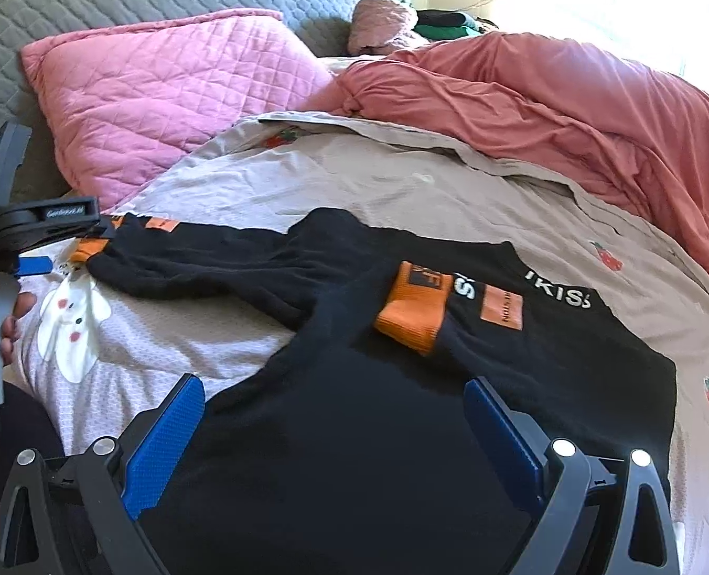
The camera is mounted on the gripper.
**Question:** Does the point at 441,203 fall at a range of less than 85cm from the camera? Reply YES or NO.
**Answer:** YES.

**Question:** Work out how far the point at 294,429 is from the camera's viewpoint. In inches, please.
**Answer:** Around 7.1in.

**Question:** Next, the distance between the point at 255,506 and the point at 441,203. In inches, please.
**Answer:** I'd say 15.7in.

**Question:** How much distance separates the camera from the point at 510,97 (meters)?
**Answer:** 0.503m.

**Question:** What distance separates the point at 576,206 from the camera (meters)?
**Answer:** About 0.456m from the camera.

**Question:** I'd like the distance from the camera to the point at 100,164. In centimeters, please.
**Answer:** About 34.5cm.

